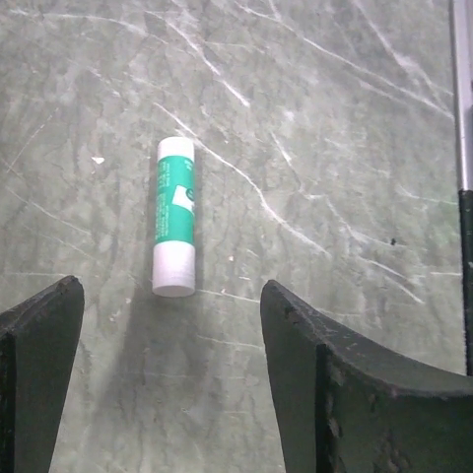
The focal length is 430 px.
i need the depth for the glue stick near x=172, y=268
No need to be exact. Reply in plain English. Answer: The picture puts the glue stick at a depth of 8 inches.
